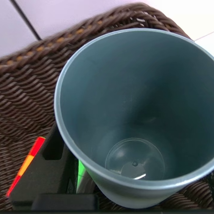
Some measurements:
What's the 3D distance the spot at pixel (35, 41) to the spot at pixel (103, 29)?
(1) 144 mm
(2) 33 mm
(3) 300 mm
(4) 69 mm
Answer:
4
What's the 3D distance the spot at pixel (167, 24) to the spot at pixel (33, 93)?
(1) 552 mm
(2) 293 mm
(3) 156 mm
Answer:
3
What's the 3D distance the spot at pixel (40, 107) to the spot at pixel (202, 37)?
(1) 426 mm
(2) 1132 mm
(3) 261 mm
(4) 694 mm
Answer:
3
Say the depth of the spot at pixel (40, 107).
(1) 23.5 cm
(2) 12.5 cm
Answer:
1
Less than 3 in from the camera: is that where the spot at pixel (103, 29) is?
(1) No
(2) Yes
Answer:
1
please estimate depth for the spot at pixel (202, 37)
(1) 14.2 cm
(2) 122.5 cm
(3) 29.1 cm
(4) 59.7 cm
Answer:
3
